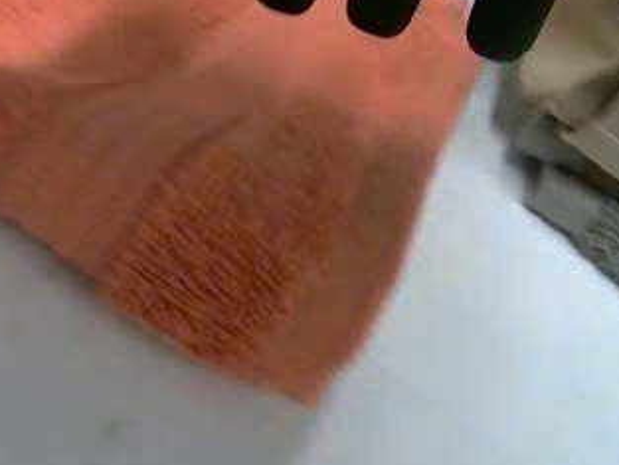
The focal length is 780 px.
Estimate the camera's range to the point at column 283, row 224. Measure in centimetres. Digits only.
18.7
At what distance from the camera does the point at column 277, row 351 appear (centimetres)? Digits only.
16.5
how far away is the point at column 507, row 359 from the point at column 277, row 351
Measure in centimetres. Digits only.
6.6
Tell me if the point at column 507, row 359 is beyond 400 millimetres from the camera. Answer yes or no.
No
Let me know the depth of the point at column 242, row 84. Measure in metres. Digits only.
0.215
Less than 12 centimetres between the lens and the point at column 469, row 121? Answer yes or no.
No
